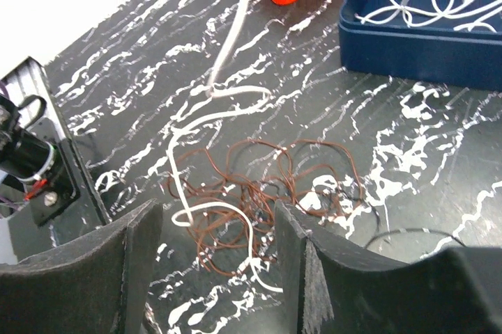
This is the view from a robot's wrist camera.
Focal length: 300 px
Taken left-right from the claw, the navy tray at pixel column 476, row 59 is located 0.217 m right.
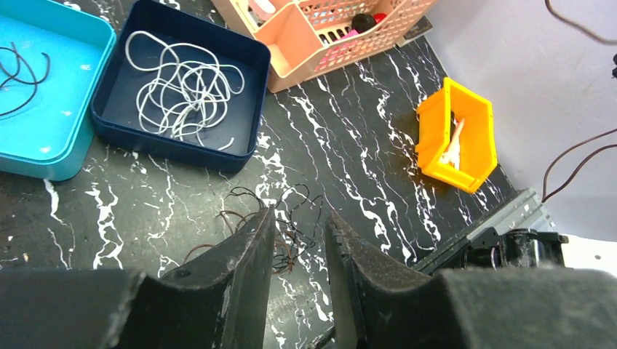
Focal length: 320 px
Taken left-right from the claw, the navy tray at pixel column 176, row 27 is located 0.173 m left.
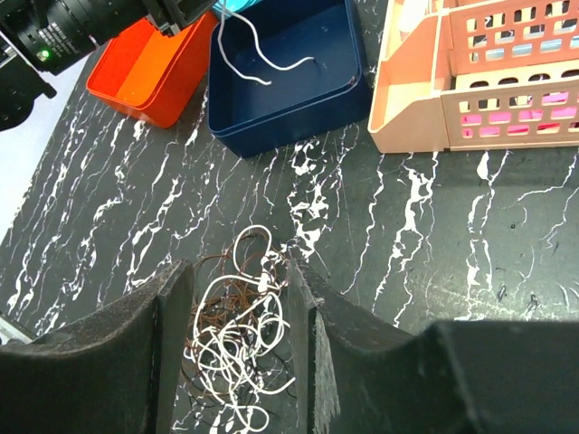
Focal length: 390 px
Taken left-right from the claw, the dark blue tray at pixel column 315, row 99 is located 0.069 m right.
